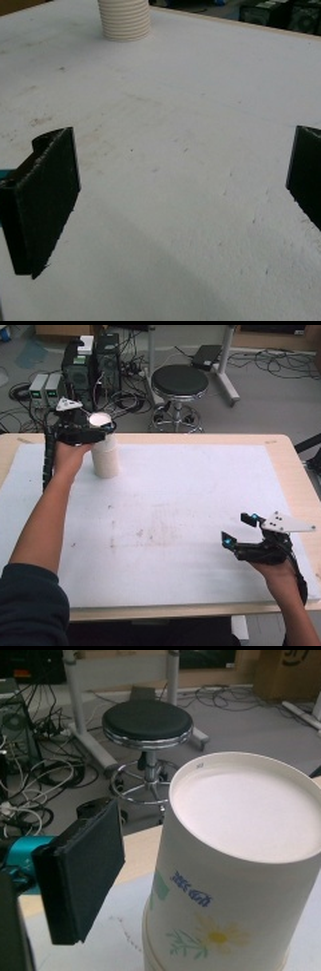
Input: whether the top cup seen at column 237, row 876 is farther from the viewer than pixel column 138, row 931
Reply YES or NO.
Output: NO
Input: Which object lies further away from the lens, pixel column 107, row 694 or pixel column 205, row 867? Tell me briefly.
Output: Pixel column 107, row 694 is further.
Input: How much farther from the viewer is pixel column 106, row 703 than pixel column 56, row 793? Roughly is fine. Tell me briefly.
Output: The gap is 0.7 metres.
Input: Estimate the distance from the camera to pixel column 302, row 663. Roughly is fine. Tell me briefly.
Output: About 2.1 metres.
